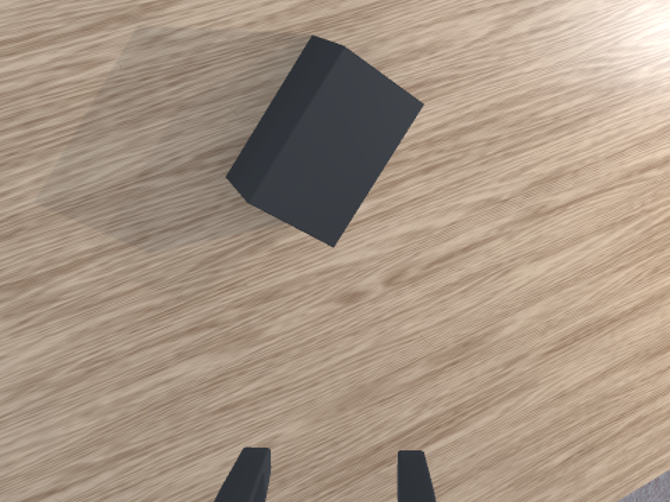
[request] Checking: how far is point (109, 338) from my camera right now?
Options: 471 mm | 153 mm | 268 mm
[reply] 471 mm
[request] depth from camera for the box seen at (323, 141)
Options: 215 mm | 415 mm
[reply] 415 mm
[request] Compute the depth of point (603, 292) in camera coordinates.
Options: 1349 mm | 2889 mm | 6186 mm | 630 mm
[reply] 630 mm
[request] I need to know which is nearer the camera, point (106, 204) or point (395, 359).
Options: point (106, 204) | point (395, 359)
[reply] point (106, 204)
